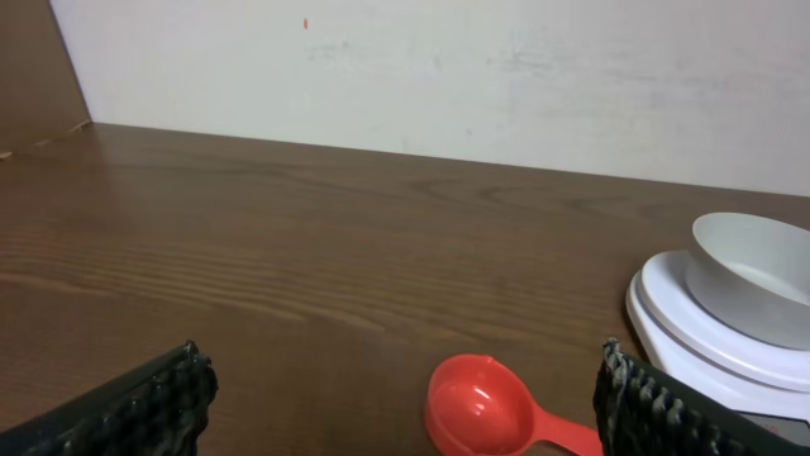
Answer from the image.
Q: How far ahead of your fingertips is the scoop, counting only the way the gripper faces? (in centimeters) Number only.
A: 10.2
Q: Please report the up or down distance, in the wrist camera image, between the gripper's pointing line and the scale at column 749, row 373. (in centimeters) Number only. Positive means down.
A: 12.7
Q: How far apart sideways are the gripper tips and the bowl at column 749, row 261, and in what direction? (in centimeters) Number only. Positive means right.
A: 27.5
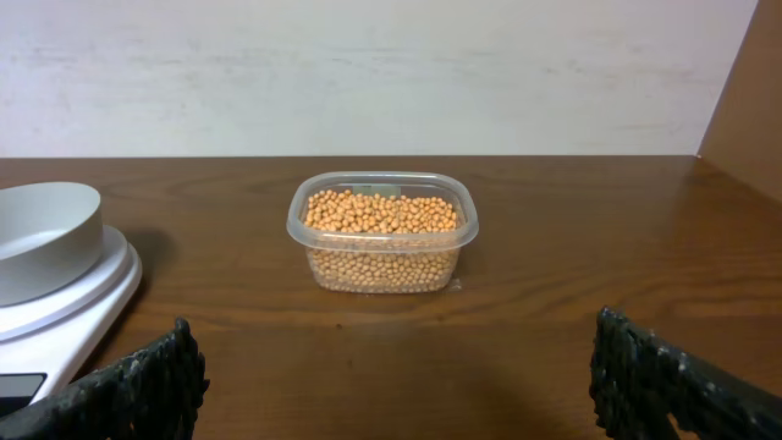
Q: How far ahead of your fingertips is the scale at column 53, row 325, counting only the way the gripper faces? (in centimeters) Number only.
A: 14.6
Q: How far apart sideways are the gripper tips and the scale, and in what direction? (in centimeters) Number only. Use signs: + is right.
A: -23.5
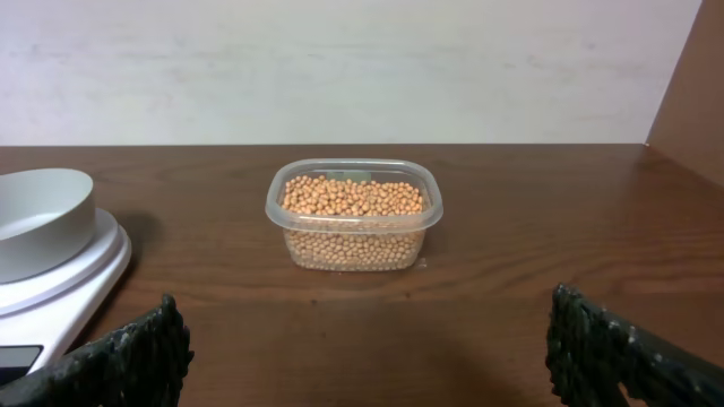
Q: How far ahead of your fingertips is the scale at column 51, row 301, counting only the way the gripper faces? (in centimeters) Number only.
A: 14.6
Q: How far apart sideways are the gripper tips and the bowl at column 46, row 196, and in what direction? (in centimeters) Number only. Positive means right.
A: -28.0
